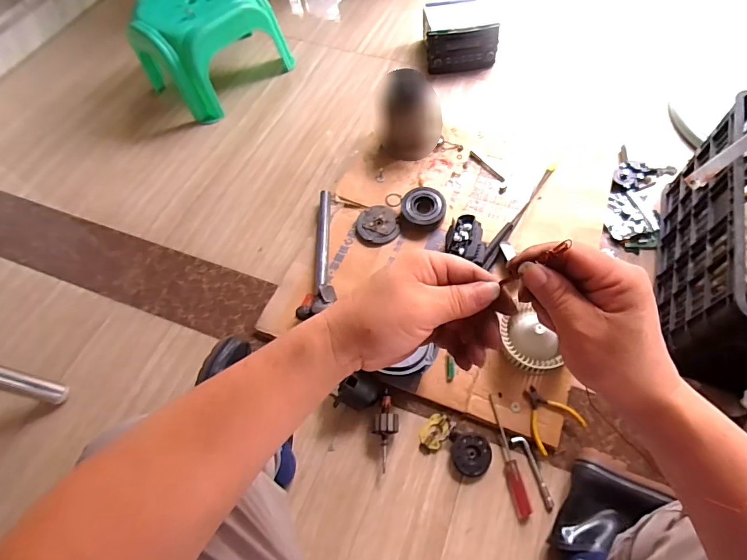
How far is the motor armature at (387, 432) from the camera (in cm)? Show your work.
Edges: (385, 391), (382, 473)
Actual span across the line of sight ≈ 14.5 cm
Span in the image = √((385 - 382)² + (473 - 391)²) = 82 px
Focal length ≈ 410 px
Distance = focal length × actual span / span in the image = 410 × 14.5 / 82 = 72.5 cm
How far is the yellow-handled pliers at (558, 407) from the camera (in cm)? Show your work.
Edges: (532, 385), (546, 456)
Actual span across the line of sight ≈ 13.0 cm
Span in the image = √((546 - 532)² + (456 - 385)²) = 72 px
Distance = focal length × actual span / span in the image = 410 × 13.0 / 72 = 74.0 cm
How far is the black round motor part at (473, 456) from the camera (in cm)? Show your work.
Edges: (470, 432), (470, 479)
Actual span across the line of sight ≈ 8.3 cm
Span in the image = 479 - 432 = 47 px
Distance = focal length × actual span / span in the image = 410 × 8.3 / 47 = 72.4 cm
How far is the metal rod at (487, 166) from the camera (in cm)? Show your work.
Edges: (469, 152), (504, 181)
Actual span across the line of sight ≈ 11.3 cm
Span in the image = √((504 - 469)² + (181 - 152)²) = 45 px
Distance = focal length × actual span / span in the image = 410 × 11.3 / 45 = 103.0 cm
